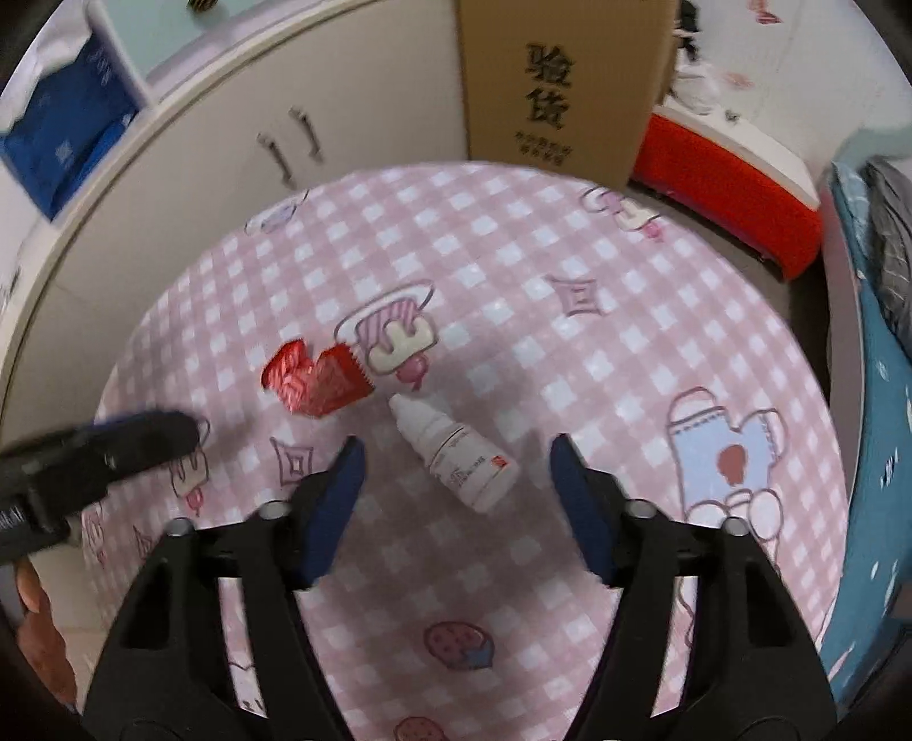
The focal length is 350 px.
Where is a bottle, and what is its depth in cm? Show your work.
Pixel: (467, 461)
Edge pixels: (429, 471), (465, 425)
Span in pixels = √((465 - 429)² + (471 - 425)²) = 58 px
Actual span ≈ 2.3 cm
Depth = focal length · actual span / span in pixels = 350 · 2.3 / 58 = 13.9 cm
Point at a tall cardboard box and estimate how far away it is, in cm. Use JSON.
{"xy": [562, 81], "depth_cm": 57.3}
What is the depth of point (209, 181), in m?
0.353
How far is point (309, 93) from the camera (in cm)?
40.9
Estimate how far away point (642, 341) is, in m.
0.156
